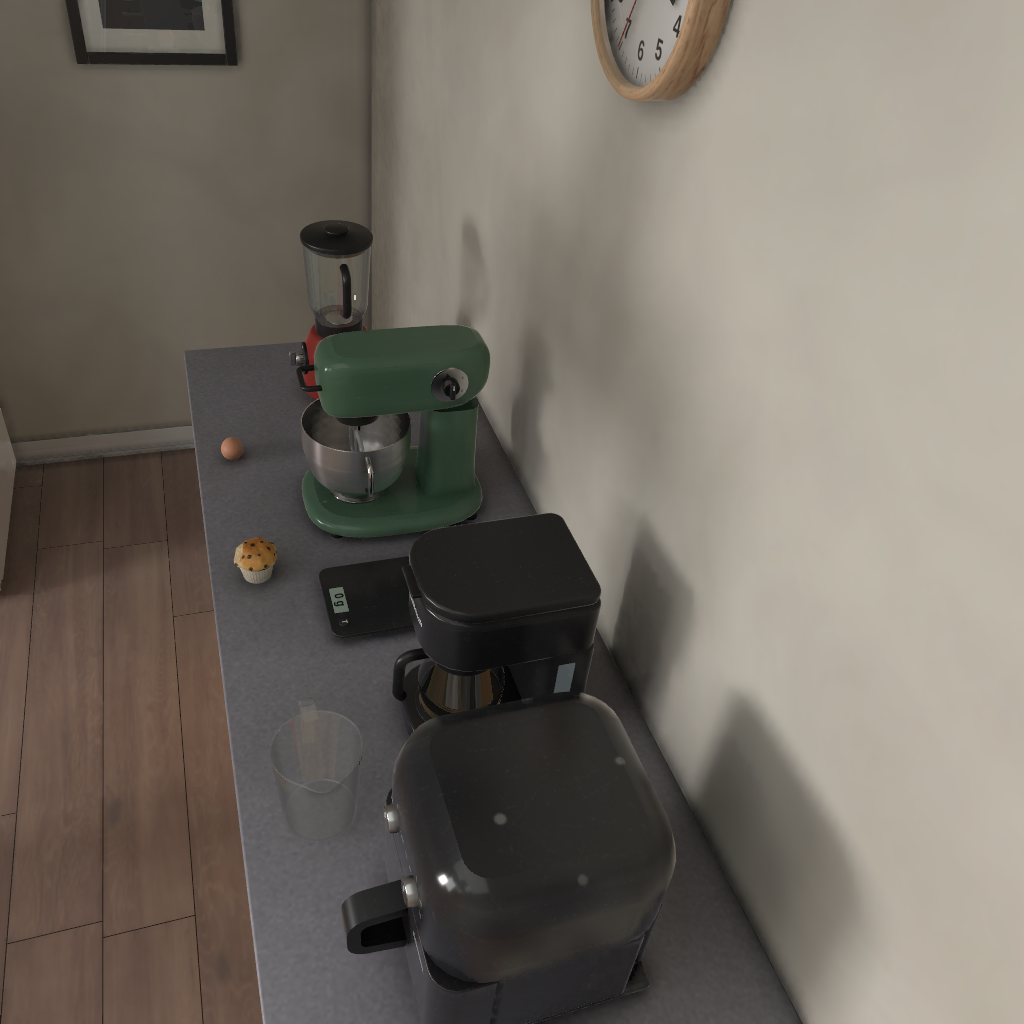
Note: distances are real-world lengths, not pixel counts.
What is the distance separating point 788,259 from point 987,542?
1.224 ft

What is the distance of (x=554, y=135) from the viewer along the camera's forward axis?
5.087 ft

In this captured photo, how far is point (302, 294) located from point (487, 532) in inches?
83.51

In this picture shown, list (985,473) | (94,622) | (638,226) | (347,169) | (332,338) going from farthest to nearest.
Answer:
(347,169), (94,622), (332,338), (638,226), (985,473)

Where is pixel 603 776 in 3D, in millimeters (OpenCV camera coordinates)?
(101, 292, 1043)

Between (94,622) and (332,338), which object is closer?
(332,338)

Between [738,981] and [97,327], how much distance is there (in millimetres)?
2733

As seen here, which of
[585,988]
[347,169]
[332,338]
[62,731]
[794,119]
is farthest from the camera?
[347,169]

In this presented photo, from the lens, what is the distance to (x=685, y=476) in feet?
4.177

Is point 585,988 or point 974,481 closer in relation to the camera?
point 974,481

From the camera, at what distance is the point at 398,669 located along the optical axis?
1.351 m

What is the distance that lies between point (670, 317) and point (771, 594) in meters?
0.396

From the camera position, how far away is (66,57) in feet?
8.362

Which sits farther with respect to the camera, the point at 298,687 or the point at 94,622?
the point at 94,622

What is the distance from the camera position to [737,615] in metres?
1.190

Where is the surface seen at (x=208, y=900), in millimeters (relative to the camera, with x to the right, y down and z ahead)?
(-687, 880, 2140)

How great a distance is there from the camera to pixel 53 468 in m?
3.256

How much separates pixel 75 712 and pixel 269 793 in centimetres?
141.9

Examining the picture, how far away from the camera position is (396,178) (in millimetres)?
2681

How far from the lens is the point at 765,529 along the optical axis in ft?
3.620

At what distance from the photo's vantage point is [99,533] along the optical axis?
9.936 feet

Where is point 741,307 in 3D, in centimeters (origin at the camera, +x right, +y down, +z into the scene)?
(26.5, -23.6, 109.1)

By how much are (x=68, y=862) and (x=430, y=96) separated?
6.475ft
